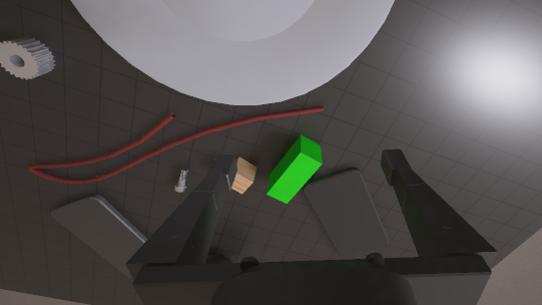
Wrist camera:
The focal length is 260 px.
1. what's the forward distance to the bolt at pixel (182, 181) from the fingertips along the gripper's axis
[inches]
5.1 in
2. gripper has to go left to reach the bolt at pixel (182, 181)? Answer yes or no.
yes
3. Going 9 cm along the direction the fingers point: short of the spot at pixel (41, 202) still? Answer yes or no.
yes
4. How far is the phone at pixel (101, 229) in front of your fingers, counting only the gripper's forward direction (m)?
0.133 m
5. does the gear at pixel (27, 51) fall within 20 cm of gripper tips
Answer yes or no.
no
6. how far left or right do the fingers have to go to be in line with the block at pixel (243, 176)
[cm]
6.8 cm left
